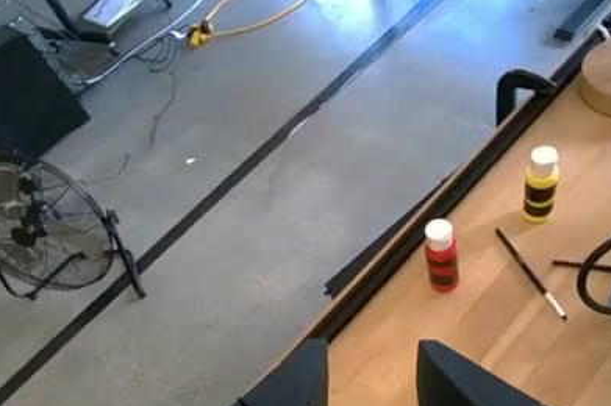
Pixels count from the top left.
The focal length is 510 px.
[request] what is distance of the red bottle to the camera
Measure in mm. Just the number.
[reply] 521
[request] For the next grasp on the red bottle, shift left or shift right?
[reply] right
